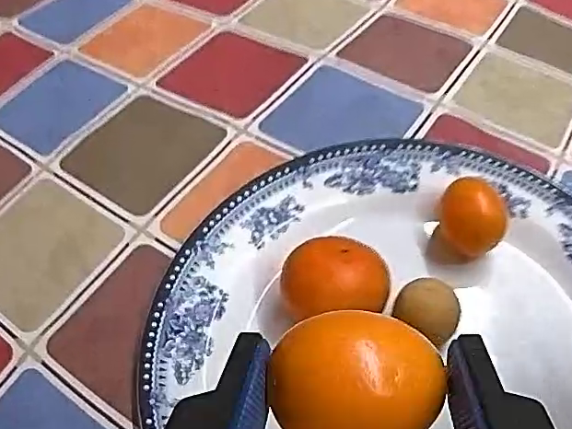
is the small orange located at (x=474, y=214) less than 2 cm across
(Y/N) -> N
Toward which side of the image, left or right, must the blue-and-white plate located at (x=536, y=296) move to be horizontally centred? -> left
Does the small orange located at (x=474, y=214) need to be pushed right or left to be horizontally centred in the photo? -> left
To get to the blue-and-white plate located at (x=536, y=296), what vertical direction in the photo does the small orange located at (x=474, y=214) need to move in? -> down
